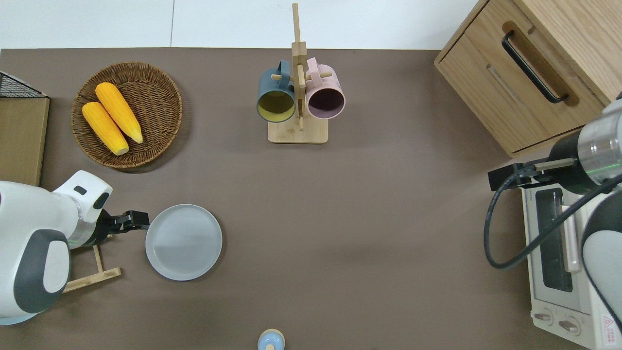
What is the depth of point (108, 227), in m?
0.62
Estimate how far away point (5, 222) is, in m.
0.41
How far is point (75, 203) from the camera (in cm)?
54.1
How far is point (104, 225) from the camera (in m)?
0.61
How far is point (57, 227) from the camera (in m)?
0.49
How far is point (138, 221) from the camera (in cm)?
66.4
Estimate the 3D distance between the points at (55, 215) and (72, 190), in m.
0.08
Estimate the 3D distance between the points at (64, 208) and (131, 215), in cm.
14.4
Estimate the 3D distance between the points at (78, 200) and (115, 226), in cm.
10.9
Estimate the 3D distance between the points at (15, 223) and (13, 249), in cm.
3.2
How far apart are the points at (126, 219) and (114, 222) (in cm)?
2.1
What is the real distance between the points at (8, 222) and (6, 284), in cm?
7.6
